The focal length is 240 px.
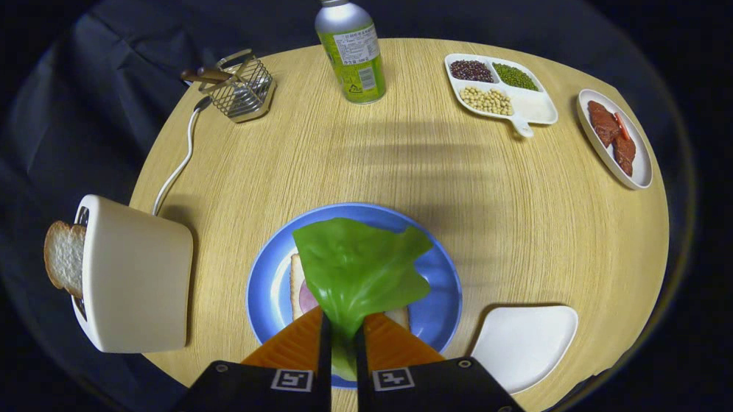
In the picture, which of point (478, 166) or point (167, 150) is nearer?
point (478, 166)

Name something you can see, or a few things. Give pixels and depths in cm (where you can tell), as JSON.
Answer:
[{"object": "divided dish", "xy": [535, 104]}, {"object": "tray", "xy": [527, 343]}, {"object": "slice", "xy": [63, 254]}, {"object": "meat dish", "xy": [636, 154]}, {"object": "bread", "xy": [297, 285], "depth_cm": 21.0}, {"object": "plate", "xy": [438, 303], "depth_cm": 19.2}]

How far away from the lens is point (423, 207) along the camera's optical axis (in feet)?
0.79

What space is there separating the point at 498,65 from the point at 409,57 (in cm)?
15.3

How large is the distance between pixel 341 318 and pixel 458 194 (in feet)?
0.60

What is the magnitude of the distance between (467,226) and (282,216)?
0.661ft

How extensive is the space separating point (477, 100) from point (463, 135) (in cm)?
7.0

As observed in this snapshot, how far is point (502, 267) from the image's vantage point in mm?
206

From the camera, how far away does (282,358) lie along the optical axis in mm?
78

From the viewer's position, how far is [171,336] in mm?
186

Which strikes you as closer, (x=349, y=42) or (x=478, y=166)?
(x=349, y=42)

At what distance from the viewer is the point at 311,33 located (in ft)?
1.38

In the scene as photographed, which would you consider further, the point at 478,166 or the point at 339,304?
the point at 478,166

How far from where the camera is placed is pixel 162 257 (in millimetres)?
203

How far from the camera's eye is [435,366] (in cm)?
6.8

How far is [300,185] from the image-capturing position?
27.5 centimetres

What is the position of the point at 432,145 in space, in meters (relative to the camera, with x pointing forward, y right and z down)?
(0.266, 0.077, -0.080)

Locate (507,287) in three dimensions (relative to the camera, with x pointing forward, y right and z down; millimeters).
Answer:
(198, 142, 91)
